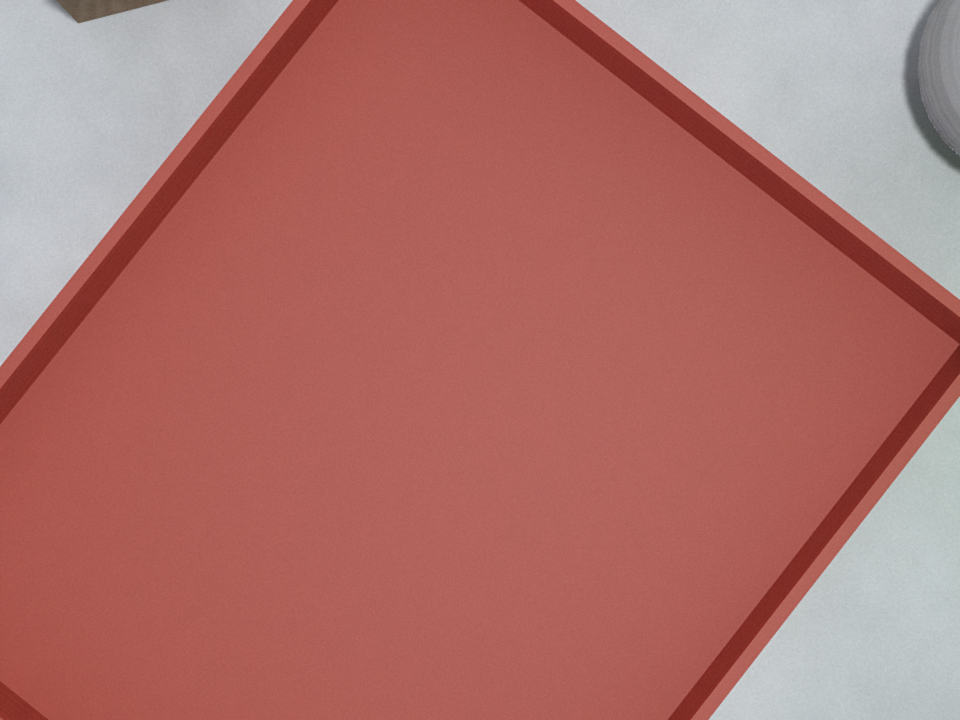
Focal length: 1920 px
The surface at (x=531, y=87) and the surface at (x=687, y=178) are 5 cm apart.
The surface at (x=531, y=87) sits 49 cm from the camera.
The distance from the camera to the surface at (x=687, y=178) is 49 cm.
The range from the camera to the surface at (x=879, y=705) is 49 cm.
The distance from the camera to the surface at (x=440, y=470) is 49 cm.
